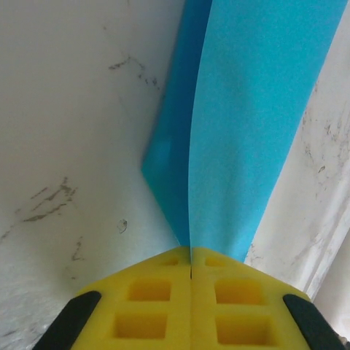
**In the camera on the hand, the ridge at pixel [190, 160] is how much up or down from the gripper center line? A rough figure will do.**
You need 3 centimeters up.

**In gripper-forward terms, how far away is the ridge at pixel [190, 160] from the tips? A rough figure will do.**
Roughly 2 centimeters.

